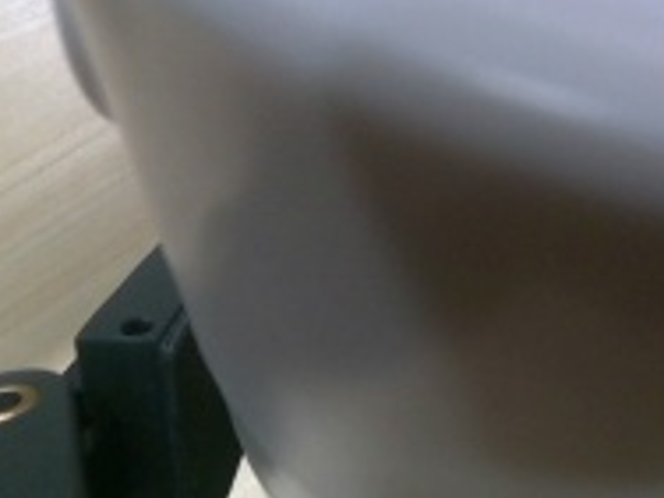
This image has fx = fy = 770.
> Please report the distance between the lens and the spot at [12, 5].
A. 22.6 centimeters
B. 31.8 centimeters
A
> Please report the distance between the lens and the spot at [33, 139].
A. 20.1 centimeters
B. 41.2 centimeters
A
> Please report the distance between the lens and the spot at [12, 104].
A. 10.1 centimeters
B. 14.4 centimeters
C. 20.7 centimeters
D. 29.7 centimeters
C
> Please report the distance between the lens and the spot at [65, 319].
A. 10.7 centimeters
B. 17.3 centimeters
B
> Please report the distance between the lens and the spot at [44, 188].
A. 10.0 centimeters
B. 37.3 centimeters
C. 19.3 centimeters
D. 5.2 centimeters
C
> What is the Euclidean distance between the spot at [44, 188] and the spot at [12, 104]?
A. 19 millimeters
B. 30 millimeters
B
